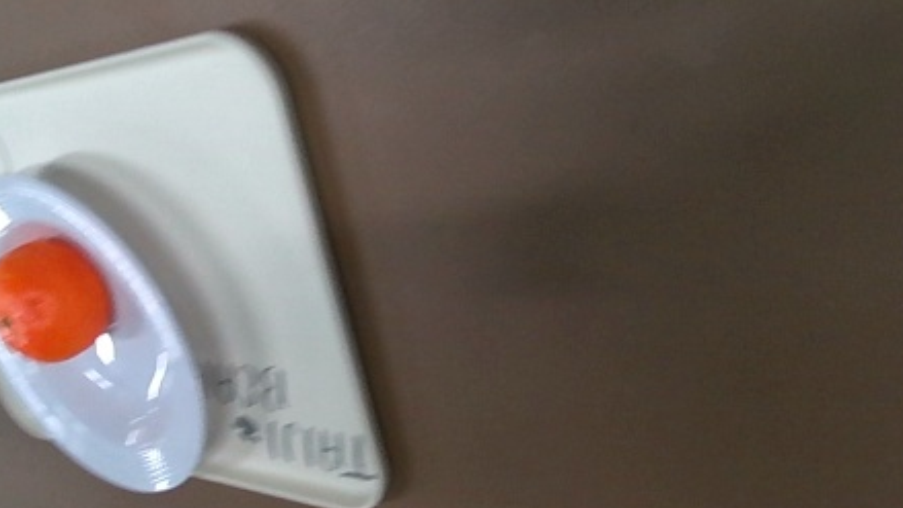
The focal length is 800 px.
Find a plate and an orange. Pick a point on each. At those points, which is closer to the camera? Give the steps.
Plate: at (120, 406), depth ≈ 56.3 cm
Orange: at (48, 295), depth ≈ 45.7 cm
Compare the depths: 45.7 < 56.3
Closer: orange
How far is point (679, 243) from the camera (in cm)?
28.9
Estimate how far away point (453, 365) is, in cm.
37.8
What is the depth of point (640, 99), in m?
0.273
